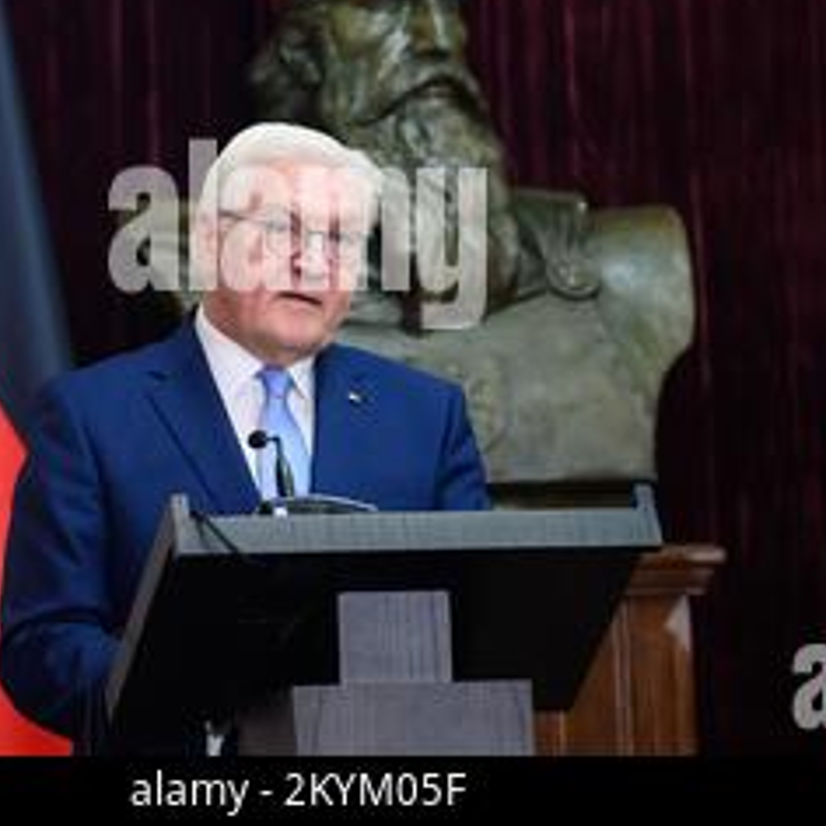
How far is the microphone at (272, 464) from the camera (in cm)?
542.4
